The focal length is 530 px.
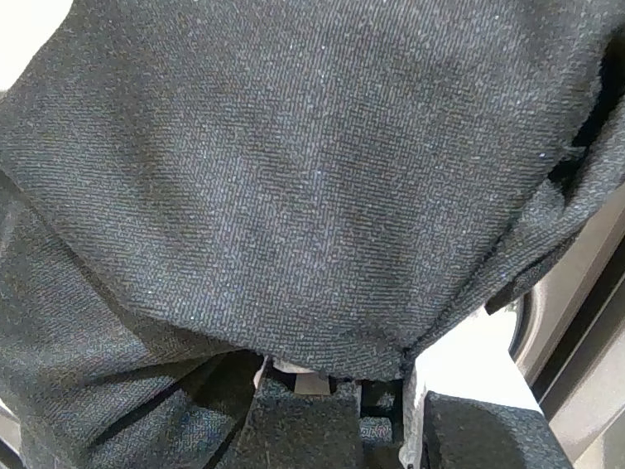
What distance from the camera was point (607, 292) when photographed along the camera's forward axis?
50.3 centimetres

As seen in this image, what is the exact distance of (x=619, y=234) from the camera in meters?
0.408

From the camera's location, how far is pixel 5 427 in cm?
58.5

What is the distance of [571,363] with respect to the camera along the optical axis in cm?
58.7

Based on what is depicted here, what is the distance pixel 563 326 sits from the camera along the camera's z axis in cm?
50.9

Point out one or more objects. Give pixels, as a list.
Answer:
- dark garment [306, 162]

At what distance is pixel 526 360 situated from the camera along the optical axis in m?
0.532
